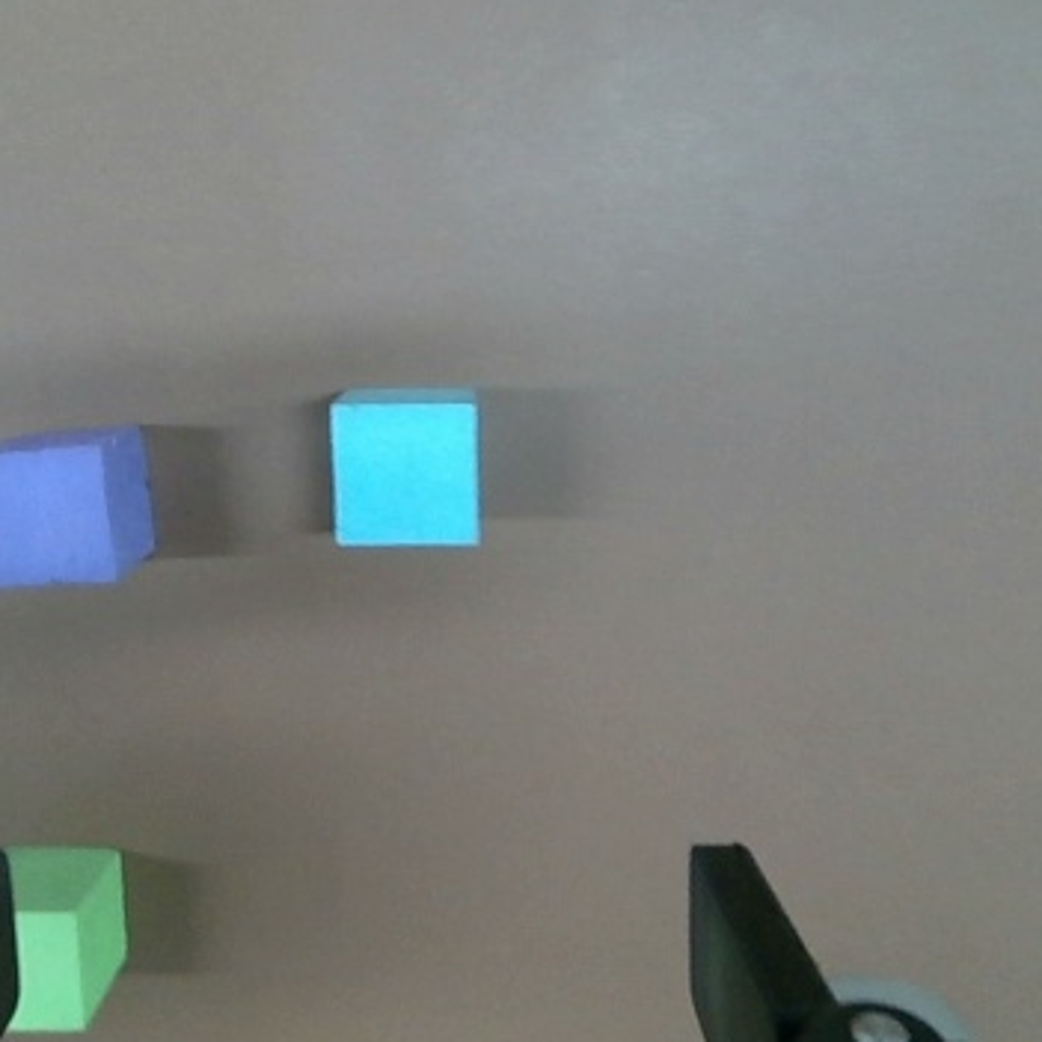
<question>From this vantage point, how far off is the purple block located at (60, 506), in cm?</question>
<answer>47.9</answer>
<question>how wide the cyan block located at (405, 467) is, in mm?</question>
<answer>61</answer>
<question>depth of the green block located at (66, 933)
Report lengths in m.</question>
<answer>0.512</answer>
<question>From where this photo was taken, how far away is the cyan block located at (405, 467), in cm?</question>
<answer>47.1</answer>
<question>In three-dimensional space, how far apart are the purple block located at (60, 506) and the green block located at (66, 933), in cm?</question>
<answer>19.7</answer>
